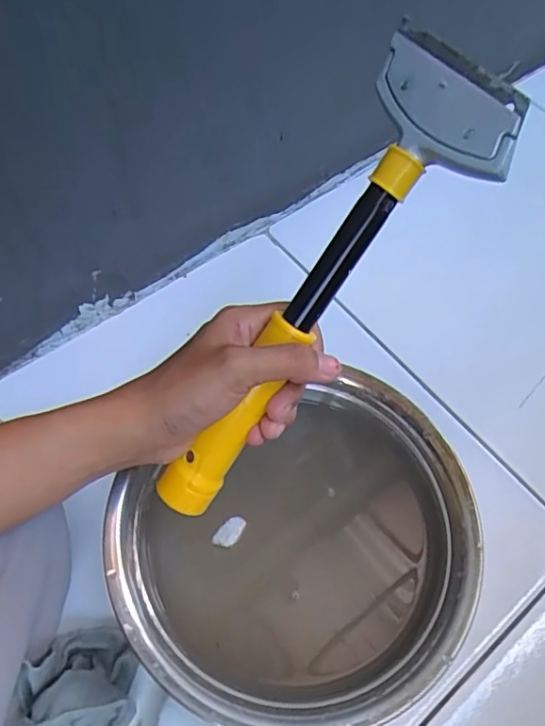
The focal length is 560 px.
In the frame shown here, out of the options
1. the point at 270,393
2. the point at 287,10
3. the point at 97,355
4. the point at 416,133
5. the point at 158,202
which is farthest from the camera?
the point at 97,355

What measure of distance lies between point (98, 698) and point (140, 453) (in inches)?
6.24

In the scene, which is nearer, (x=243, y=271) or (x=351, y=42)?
(x=351, y=42)

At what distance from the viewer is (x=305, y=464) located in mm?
603

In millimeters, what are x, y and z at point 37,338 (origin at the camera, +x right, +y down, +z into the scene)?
(-196, -20, 470)

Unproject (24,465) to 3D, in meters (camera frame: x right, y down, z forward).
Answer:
(-0.125, 0.051, 0.283)

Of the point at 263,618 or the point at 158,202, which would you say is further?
the point at 263,618

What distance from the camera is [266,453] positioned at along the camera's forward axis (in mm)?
595

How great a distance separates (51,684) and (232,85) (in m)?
0.40

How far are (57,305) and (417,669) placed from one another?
0.37 meters

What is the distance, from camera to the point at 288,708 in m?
0.31

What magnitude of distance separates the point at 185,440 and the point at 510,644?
0.919 feet

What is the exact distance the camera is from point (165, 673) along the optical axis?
320mm

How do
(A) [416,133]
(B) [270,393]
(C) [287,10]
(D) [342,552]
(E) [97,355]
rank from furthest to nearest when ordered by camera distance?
(D) [342,552]
(E) [97,355]
(C) [287,10]
(B) [270,393]
(A) [416,133]

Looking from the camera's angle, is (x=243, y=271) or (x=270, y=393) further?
(x=243, y=271)

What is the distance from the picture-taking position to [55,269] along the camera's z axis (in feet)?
1.42

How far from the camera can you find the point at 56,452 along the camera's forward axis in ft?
0.94

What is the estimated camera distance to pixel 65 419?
295 mm

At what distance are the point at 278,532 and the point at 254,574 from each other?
2.19 inches

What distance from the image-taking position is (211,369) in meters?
0.29

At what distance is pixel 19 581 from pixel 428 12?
59.3 cm

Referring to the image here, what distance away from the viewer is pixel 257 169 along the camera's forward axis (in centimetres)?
50.4

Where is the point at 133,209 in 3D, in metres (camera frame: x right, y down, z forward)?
(-0.108, -0.119, 0.437)
